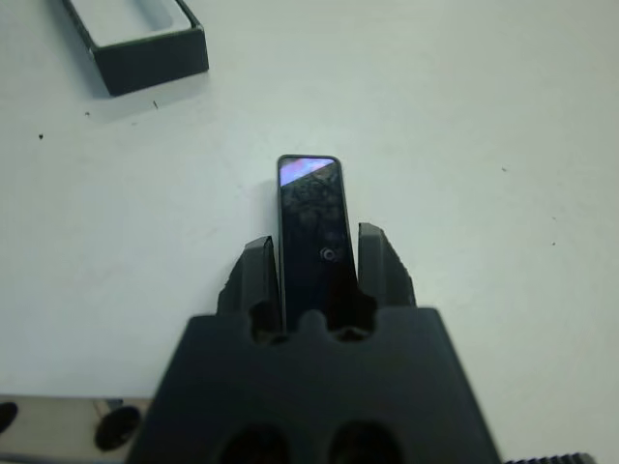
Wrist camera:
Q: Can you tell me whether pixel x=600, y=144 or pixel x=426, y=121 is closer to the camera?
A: pixel x=426, y=121
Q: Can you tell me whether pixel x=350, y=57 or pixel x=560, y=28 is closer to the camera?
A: pixel x=350, y=57
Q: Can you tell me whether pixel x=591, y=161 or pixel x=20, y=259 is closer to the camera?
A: pixel x=20, y=259
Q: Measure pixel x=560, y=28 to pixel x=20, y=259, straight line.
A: 420 mm
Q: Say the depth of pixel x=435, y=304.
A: 125 mm
